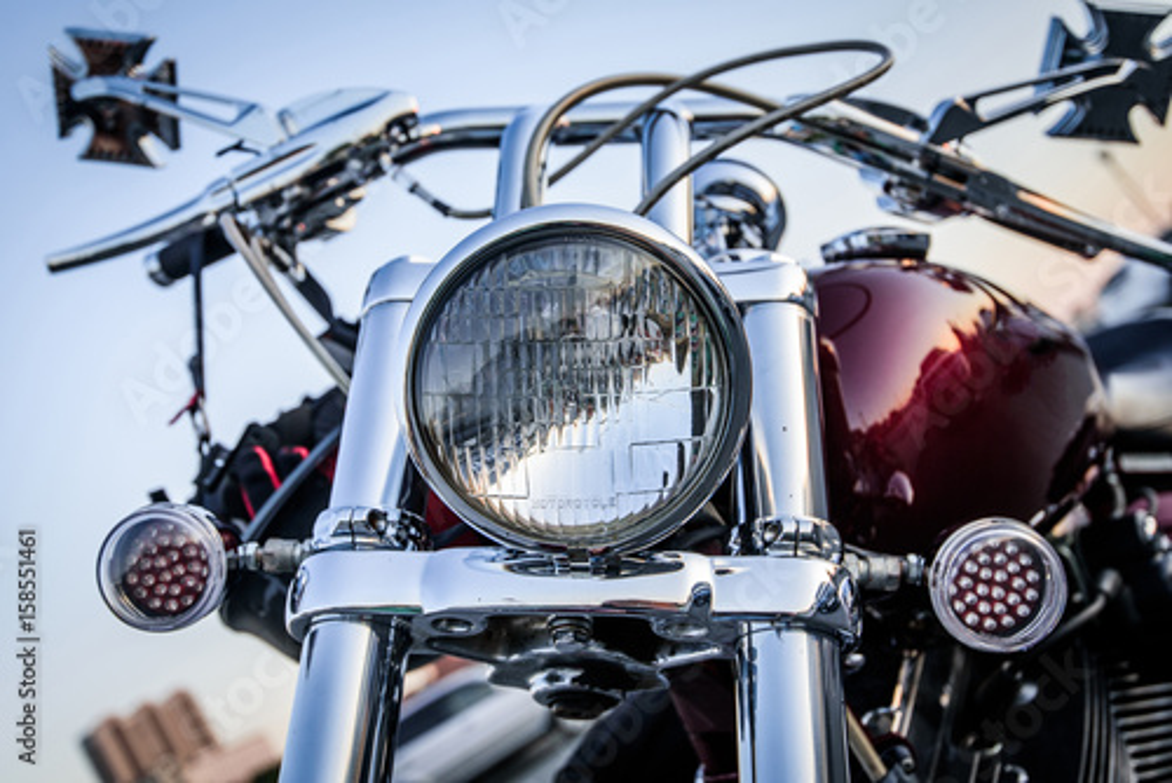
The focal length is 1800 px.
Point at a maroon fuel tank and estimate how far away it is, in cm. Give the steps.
Pixel: (948, 404)
Opposite edges: (819, 322), (1081, 488)
Size in the image = sqrt((1081 - 819)^2 + (488 - 322)^2) = 310 px
True size: about 24.2 cm
Distance = focal length * true size / size in the image = 1800 * 24.2 / 310 = 140.5 cm
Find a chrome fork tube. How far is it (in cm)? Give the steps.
Pixel: (786, 404)
Opposite edges: (784, 266), (791, 514)
Size in the image = sqrt((791 - 784)^2 + (514 - 266)^2) = 248 px
True size: about 15.3 cm
Distance = focal length * true size / size in the image = 1800 * 15.3 / 248 = 111.0 cm
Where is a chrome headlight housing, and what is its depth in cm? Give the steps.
Pixel: (575, 380)
Opposite edges: (437, 268), (711, 493)
Size in the image = sqrt((711 - 437)^2 + (493 - 268)^2) = 355 px
True size: about 20.0 cm
Distance = focal length * true size / size in the image = 1800 * 20.0 / 355 = 101.4 cm
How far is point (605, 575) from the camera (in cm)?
100.8
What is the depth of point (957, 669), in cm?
149.4
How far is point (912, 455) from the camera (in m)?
1.370
